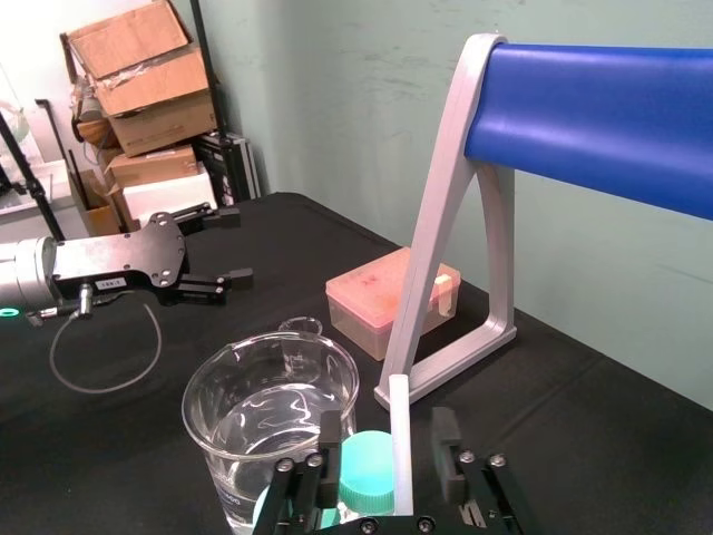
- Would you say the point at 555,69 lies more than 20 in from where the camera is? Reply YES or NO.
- NO
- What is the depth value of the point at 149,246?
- Relative to the camera, the point at 149,246 sits at a depth of 36.2 cm.
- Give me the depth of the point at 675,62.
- From where the picture was taken, the point at 675,62 is about 19.6 cm away.
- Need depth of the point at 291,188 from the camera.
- The point at 291,188 sits 153.8 cm from the camera.
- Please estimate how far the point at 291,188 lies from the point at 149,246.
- The point at 291,188 and the point at 149,246 are 121.0 cm apart.
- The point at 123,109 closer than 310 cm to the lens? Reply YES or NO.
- YES
